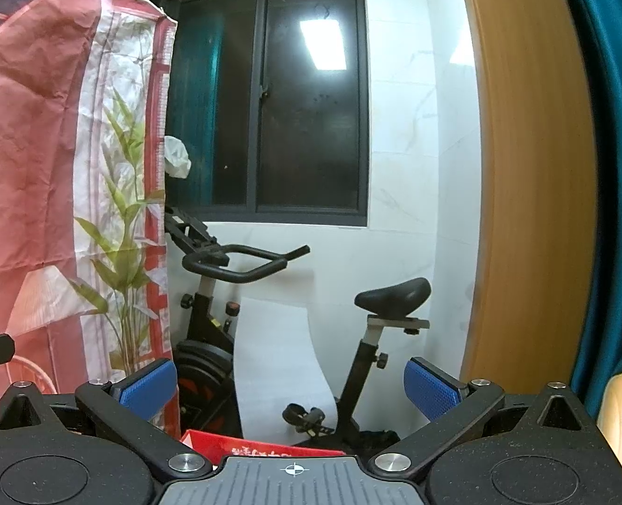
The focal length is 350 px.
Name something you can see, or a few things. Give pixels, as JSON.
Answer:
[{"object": "red box", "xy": [259, 449]}]

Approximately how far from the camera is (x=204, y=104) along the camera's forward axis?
1.56 metres

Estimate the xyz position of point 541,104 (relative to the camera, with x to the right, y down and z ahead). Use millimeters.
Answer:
(536, -352, 633)

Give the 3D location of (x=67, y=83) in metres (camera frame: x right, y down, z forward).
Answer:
(-0.509, -0.374, 0.549)

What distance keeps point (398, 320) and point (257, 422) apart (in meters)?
0.55

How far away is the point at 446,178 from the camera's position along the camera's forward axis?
1137 millimetres

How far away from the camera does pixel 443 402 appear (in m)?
0.10

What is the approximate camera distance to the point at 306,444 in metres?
1.08

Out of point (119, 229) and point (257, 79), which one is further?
point (257, 79)

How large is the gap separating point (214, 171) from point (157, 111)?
648 mm

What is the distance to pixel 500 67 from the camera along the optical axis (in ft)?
2.09

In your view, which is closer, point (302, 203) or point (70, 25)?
point (70, 25)

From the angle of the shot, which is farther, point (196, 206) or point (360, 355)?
point (196, 206)

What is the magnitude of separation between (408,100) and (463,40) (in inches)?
18.35

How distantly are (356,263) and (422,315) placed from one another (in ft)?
1.10

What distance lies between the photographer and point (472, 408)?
0.254 ft

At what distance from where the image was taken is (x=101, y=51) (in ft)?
2.07

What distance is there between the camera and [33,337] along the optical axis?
0.52m
